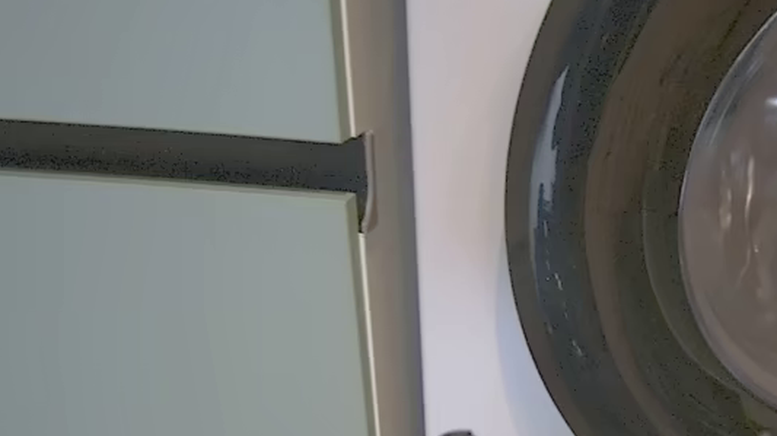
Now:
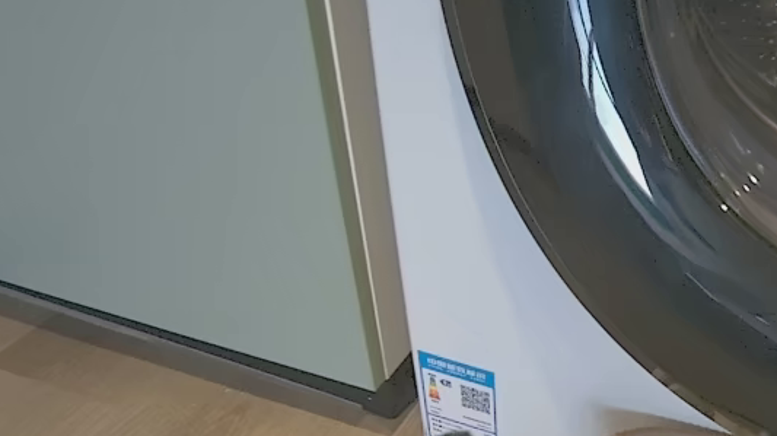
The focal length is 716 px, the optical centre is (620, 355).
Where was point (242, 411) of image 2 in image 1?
out of view
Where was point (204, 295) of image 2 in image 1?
out of view
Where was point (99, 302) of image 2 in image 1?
out of view
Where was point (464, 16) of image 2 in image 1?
[546, 313]
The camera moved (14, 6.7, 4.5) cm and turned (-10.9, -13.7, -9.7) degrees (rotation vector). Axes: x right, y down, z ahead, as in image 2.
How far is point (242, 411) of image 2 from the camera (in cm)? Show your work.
Match in image 1: out of view, so can't triangulate
Depth by eye ≈ 70.2 cm
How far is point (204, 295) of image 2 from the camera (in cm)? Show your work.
Match in image 1: out of view, so can't triangulate
Depth by eye ≈ 59.0 cm
